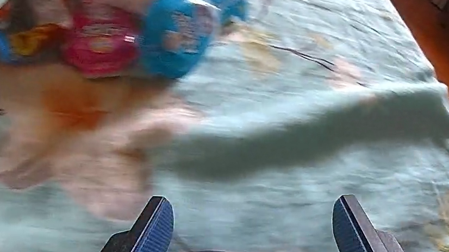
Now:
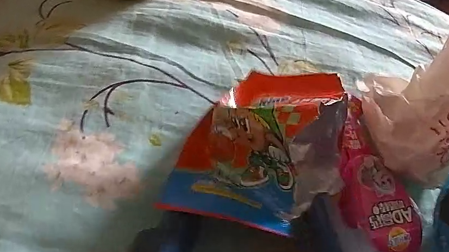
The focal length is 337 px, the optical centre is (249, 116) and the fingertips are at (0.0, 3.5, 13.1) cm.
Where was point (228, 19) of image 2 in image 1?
out of view
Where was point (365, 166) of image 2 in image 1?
[92, 5]
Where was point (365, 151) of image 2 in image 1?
out of view
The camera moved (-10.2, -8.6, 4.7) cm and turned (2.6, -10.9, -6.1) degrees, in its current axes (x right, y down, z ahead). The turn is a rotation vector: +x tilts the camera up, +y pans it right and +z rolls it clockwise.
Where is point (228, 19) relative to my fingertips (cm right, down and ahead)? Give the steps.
Same point in image 1: out of view, so can't triangulate
Depth by eye ≈ 19.6 cm
Right of the camera ≈ -1.3 cm
Down from the camera ≈ -5.8 cm
Offset = (right, down, depth) − fingertips = (-1.3, -5.8, 19.6) − (0.0, 3.5, 13.1) = (-1.3, -9.3, 6.5) cm
Between the fingers? no
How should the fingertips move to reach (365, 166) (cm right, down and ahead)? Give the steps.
Same point in image 1: (92, 5)
Lens distortion: too large to triangulate
Depth by eye ≈ 13.9 cm
Right of the camera ≈ 5.0 cm
Down from the camera ≈ 2.2 cm
Offset = (right, down, depth) − fingertips = (5.0, 2.2, 13.9) − (0.0, 3.5, 13.1) = (5.0, -1.3, 0.8) cm
Between the fingers? no
